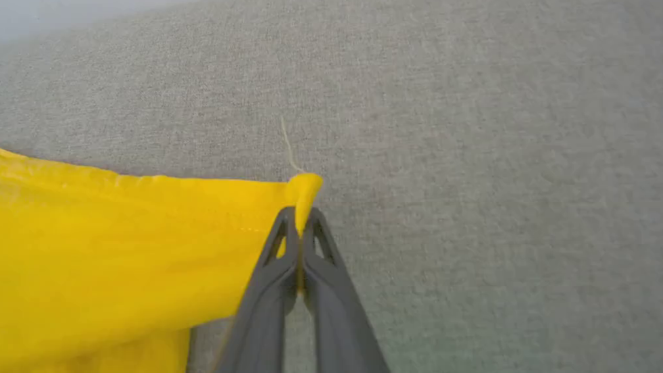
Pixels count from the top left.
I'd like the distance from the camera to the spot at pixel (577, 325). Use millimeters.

128

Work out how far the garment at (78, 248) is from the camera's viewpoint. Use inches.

5.5

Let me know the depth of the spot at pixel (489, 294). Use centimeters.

13.2

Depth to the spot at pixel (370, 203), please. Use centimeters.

14.7

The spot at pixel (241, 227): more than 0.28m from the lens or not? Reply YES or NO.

NO

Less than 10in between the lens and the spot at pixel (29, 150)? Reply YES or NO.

YES

